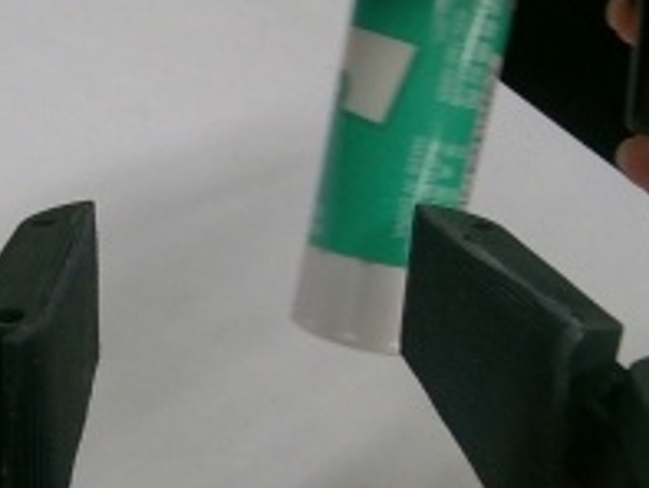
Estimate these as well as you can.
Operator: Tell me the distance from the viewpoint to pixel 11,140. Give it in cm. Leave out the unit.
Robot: 28.8
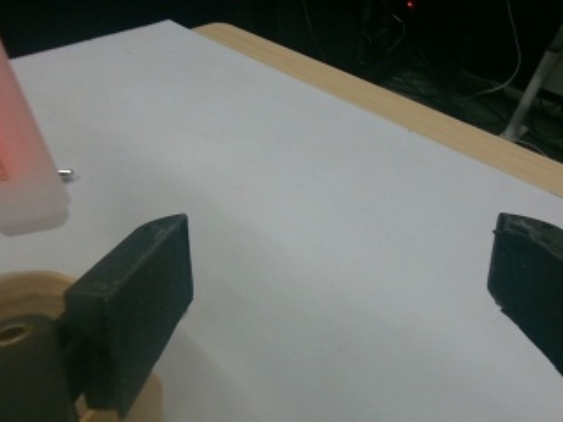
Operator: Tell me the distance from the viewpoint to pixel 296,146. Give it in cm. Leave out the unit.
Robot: 35.0
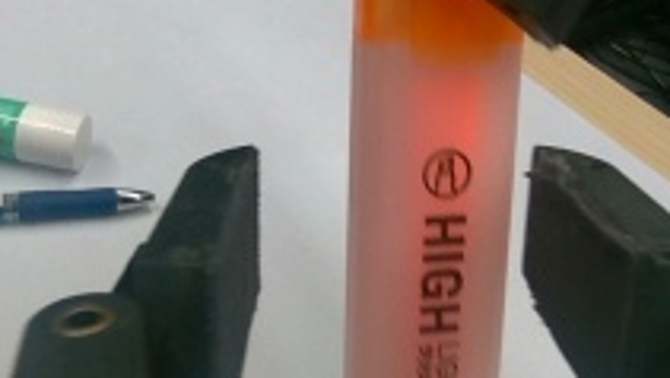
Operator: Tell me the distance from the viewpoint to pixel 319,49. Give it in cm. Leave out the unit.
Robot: 41.3
